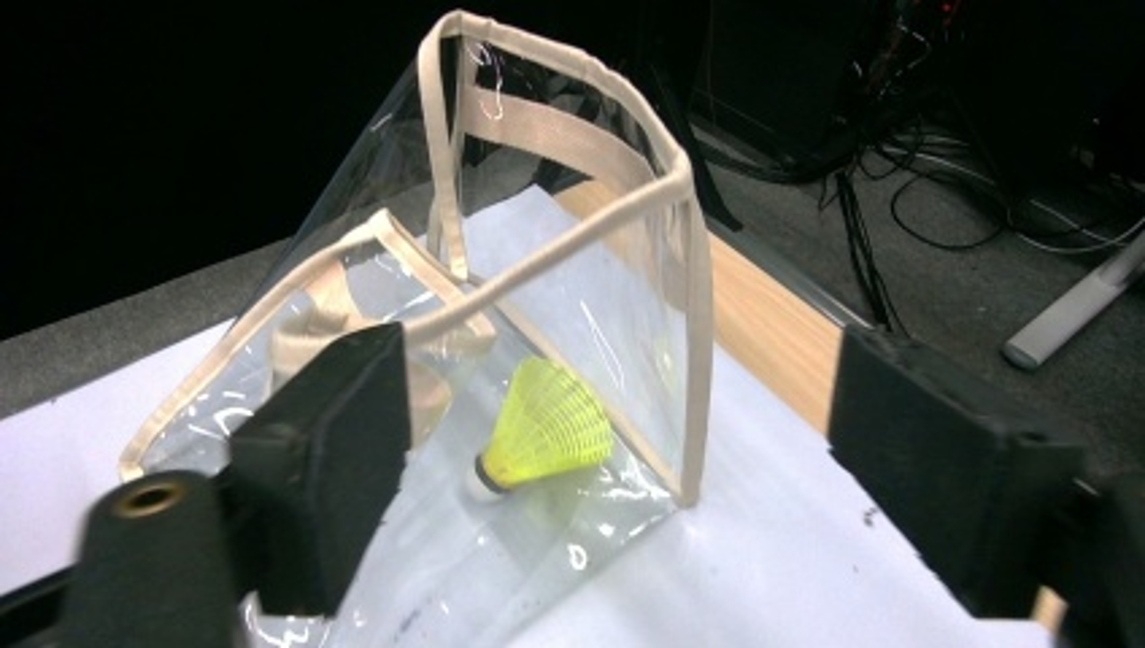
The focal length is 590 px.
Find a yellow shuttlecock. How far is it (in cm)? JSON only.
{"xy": [549, 438], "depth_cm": 29.5}
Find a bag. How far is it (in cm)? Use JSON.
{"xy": [503, 230], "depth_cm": 46.8}
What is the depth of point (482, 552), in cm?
30.8
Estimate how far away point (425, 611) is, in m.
0.289
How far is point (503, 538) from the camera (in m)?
0.312
